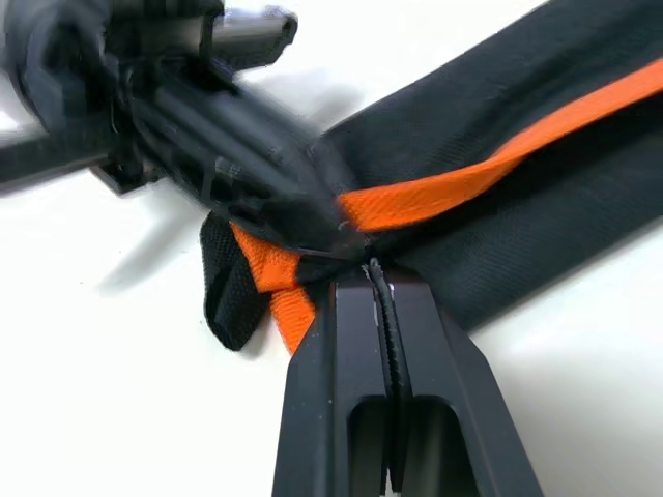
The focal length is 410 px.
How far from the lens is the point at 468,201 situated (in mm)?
104

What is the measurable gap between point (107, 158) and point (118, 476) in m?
0.085

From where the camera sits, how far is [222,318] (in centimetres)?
10.6

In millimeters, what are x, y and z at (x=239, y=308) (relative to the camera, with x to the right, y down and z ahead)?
(-24, 17, 107)

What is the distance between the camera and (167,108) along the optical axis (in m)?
0.100

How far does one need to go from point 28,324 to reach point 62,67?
8.9cm

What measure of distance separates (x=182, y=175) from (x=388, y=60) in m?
0.100

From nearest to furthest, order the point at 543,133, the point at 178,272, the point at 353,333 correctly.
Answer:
the point at 353,333, the point at 543,133, the point at 178,272

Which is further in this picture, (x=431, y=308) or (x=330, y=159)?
(x=330, y=159)

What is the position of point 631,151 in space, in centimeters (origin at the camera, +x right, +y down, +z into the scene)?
(7.7, -2.4, 10.1)

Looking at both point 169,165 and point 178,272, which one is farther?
point 178,272

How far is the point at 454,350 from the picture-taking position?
6.5cm

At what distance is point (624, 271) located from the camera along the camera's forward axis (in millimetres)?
100

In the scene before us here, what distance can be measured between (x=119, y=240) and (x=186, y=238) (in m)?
0.029

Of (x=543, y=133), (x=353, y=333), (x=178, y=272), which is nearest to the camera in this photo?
(x=353, y=333)

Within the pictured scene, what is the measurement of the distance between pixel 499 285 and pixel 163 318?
0.097 m

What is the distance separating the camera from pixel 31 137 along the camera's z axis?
0.098m

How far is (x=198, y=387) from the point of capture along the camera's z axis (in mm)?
107

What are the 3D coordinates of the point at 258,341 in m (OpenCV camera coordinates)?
(-0.020, 0.026, 0.109)

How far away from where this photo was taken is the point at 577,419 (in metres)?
0.088

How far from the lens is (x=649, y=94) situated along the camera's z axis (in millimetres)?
92

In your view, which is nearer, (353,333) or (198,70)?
(353,333)
